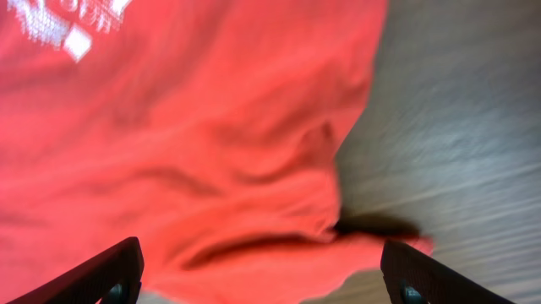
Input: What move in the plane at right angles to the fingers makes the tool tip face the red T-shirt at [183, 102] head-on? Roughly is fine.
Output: The move is 5 cm to the left and 3 cm up.
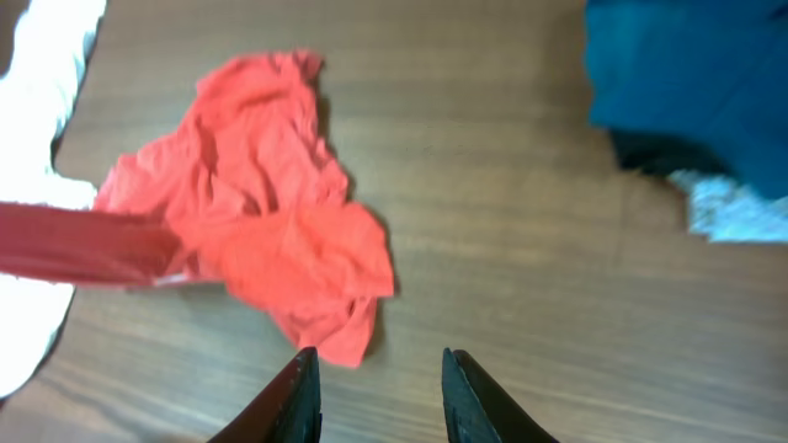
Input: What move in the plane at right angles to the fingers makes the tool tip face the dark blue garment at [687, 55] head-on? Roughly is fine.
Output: The move is 23 cm to the right and 6 cm up.
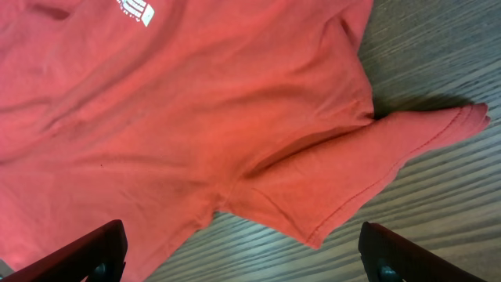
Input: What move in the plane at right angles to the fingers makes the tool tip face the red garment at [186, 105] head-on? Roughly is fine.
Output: The move is 6 cm to the left and 0 cm up.
